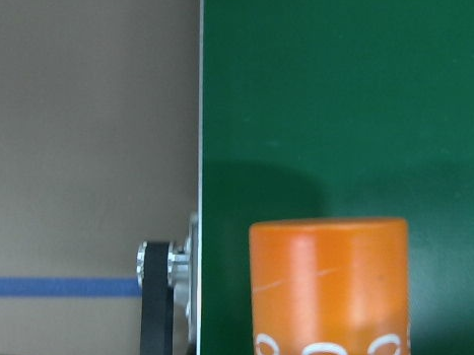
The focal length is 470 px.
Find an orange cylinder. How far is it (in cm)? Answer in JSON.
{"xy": [329, 277], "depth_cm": 10.9}
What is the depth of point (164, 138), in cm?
23.4
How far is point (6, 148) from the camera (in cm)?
22.5
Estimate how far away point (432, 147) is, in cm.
17.6
